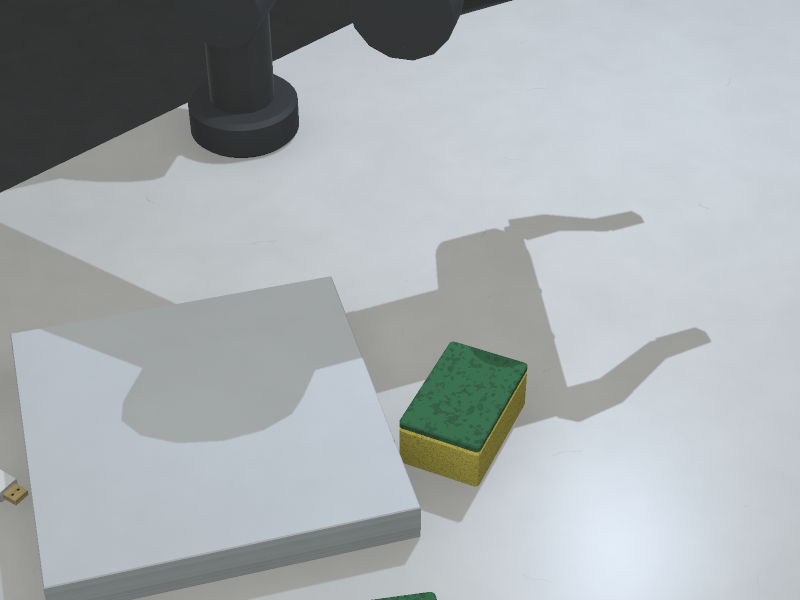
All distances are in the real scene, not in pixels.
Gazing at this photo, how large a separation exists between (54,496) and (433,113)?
1.815 feet

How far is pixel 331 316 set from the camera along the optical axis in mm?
1130

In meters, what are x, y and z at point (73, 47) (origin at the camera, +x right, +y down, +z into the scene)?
(-0.703, -0.543, 3.294)

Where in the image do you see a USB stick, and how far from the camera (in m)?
(11, 489), 1.030 m

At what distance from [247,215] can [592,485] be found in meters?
0.398

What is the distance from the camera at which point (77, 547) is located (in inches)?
37.91

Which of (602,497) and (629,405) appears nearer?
(602,497)

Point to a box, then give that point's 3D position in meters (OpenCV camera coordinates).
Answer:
(205, 443), at (-0.131, 0.097, 1.032)

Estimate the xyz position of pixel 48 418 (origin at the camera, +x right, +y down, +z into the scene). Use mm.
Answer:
(-241, 81, 1050)

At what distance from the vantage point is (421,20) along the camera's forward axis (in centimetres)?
103.1

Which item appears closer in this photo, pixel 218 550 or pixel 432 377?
pixel 218 550

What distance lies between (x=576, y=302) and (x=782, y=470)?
0.715ft

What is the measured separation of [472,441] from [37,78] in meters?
2.393

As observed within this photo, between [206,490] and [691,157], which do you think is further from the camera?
[691,157]

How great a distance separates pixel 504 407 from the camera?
3.428 feet

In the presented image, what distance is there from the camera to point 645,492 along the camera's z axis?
1.035 meters

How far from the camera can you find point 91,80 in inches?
125.72

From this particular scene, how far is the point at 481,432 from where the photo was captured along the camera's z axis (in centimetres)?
102.3

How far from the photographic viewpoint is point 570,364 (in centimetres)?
113.2
